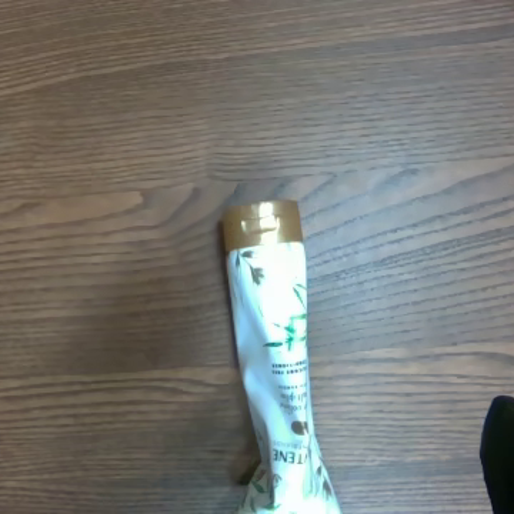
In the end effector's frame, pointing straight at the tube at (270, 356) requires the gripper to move down.
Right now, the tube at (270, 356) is 169 millimetres from the gripper tips.
